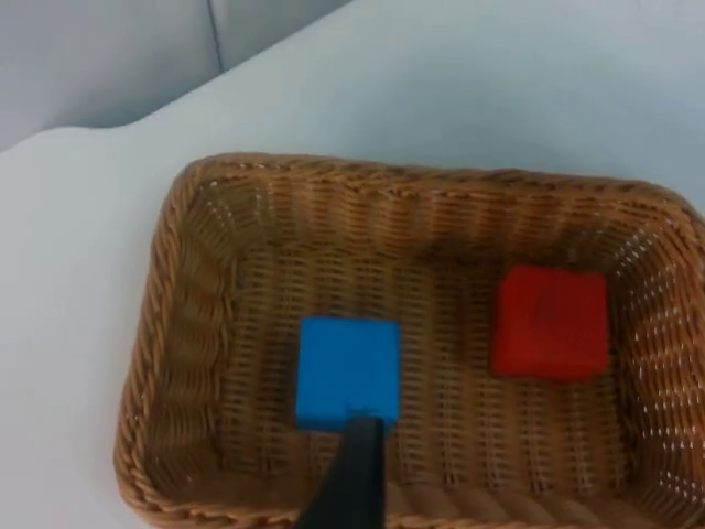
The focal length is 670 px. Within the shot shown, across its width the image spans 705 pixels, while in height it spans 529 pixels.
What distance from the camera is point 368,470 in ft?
0.31

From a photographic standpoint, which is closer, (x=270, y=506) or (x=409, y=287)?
(x=270, y=506)

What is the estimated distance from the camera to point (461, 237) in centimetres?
39.8

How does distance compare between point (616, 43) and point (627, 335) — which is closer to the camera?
point (627, 335)

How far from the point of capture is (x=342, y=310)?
1.298ft

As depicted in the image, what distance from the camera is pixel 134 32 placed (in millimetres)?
425

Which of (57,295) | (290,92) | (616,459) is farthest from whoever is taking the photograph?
(290,92)

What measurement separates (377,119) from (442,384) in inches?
7.37

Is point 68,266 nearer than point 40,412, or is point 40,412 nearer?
point 40,412

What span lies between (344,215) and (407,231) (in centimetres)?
3.8

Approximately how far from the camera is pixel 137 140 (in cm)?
44.1

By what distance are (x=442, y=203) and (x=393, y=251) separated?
0.151ft

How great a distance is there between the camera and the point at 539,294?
349 mm

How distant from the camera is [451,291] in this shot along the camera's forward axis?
1.321 ft

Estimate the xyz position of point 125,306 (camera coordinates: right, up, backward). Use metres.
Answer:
(-0.136, -0.017, -0.398)

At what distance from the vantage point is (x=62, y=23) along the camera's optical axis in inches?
15.15

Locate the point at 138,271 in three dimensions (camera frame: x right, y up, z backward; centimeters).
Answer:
(-13.1, 0.3, -40.7)

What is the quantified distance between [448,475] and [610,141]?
9.99 inches

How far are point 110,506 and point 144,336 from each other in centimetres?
10.0

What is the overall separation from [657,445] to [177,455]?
248 millimetres

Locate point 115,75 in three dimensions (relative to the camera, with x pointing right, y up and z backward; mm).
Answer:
(-157, 131, -443)

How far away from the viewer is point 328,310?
15.53 inches

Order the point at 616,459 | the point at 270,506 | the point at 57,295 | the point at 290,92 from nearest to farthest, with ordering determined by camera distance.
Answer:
the point at 270,506
the point at 616,459
the point at 57,295
the point at 290,92
